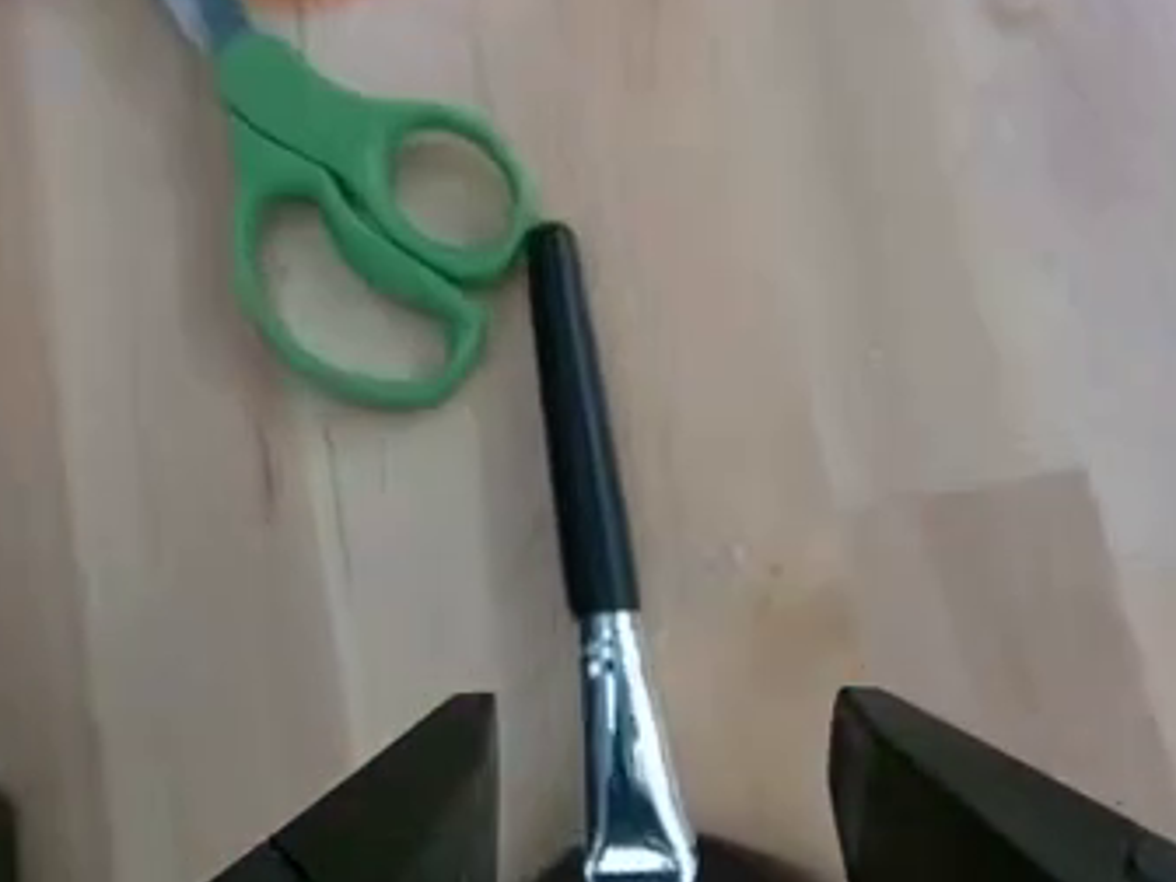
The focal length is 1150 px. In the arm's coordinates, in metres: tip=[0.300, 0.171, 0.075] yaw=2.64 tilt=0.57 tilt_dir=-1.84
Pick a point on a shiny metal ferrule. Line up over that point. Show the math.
Shiny metal ferrule: at (642, 862)
Where the gripper would land: (715, 768)
Offset right in the image: about -0.011 m
Offset up in the image: about -0.015 m
Image right, in the arm's axes = (cos(yaw), sin(yaw)) = (cos(2.64), sin(2.64)) = (-0.877, 0.481)
Image up, in the arm's axes = (-sin(yaw), cos(yaw)) = (-0.481, -0.877)
Move = offset right * image right + offset up * image up = -0.011 * (-0.877, 0.481) + (-0.015) * (-0.481, -0.877) = (0.017, 0.008) m
Goal = tip + move = (0.300, 0.171) + (0.017, 0.008) = (0.317, 0.179) m
Length of the move = sqrt(0.017^2 + 0.008^2) = 0.019 m
Lined up before the move (within 0.02 m)? 0.019 < 0.02, so yes
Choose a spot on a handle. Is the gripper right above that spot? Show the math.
Handle: at (572, 397)
Where the gripper would land: (715, 768)
Offset right in the image: about -0.023 m
Offset up in the image: about 0.063 m
Image right, in the arm's axes = (cos(yaw), sin(yaw)) = (cos(2.64), sin(2.64)) = (-0.877, 0.481)
Image up, in the arm's axes = (-sin(yaw), cos(yaw)) = (-0.481, -0.877)
Move = offset right * image right + offset up * image up = -0.023 * (-0.877, 0.481) + 0.063 * (-0.481, -0.877) = (-0.010, -0.066) m
Goal = tip + move = (0.300, 0.171) + (-0.010, -0.066) = (0.290, 0.105) m
Length of the move = sqrt((-0.010)^2 + (-0.066)^2) = 0.067 m
Lined up (within 0.02 m)? 0.067 >= 0.02, so no
